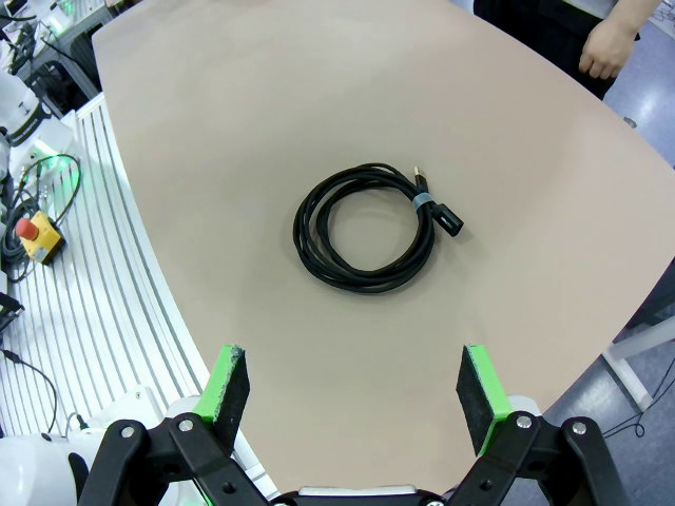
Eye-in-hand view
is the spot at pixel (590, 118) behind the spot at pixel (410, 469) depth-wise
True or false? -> True
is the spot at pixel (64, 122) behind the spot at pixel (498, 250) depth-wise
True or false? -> True
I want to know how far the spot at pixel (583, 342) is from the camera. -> 11.9 inches
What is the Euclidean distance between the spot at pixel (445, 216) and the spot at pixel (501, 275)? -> 3.1 inches
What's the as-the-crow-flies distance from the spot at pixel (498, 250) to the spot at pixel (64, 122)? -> 42.3 inches
